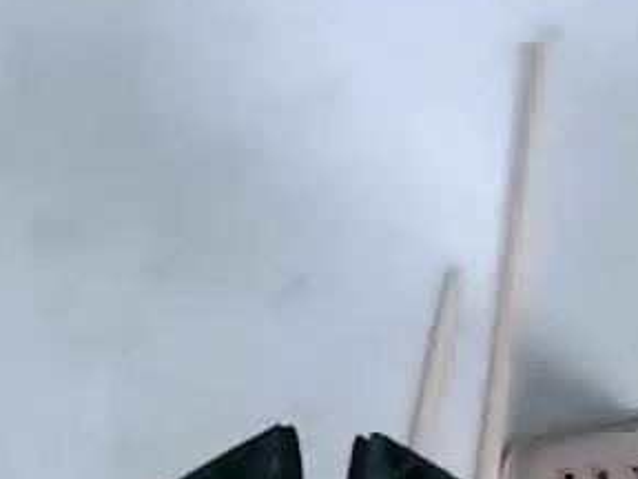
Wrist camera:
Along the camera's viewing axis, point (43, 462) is 237 millimeters out.
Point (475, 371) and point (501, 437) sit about 20 millimeters from each other.
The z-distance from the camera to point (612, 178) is 318 millimeters.
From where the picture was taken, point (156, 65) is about 276 millimeters away.
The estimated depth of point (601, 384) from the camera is 295 millimeters.
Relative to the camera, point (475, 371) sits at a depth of 282 millimeters.
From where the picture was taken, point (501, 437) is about 277 millimeters away.
